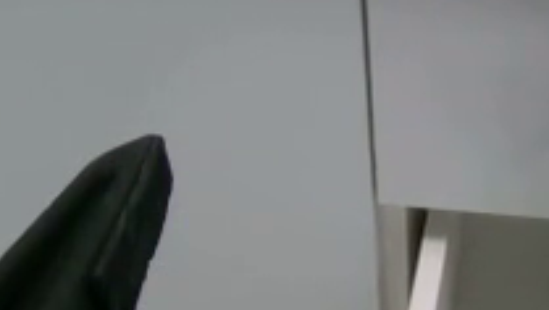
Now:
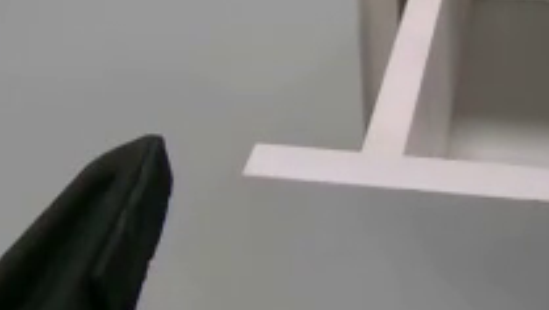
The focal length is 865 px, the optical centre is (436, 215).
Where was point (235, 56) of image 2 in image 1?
[279, 293]
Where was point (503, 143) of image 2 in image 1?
out of view
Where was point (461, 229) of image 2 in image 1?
out of view
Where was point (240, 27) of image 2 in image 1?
[284, 275]
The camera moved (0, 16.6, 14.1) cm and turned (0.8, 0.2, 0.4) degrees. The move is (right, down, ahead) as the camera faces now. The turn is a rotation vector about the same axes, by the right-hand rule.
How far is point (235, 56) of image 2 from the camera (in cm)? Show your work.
Same point in image 1: (279, 293)
Lens distortion: small
Corrected for the turn = (279, 293) rotated by (-0.8, -0.2, -0.4) degrees = (276, 306)
Shift in y = 306 - 56 = 250 px
Pixels from centre = 306 - 215 = 91 px
Depth = (focal length × move down - pixels from centre × move ahead) / shift = (865 × 16.6 - 91 × 14.1) / 250 = (14359 - 1283.1) / 250 = 13075.9 / 250 = 52.3 cm
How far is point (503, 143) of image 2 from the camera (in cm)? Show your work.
Same point in image 1: out of view, so can't triangulate
Depth ≈ 58.5 cm
